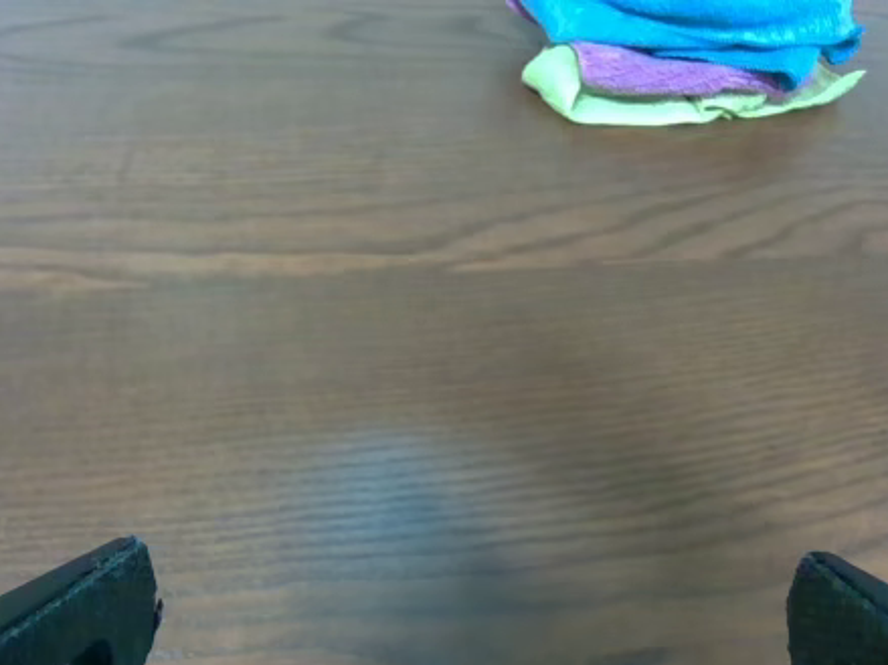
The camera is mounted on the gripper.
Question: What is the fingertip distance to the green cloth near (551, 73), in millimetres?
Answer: about 380 millimeters

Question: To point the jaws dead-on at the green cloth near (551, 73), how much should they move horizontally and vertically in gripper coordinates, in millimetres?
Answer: 49 millimeters right, 65 millimeters up

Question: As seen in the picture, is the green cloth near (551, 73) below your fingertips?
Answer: no

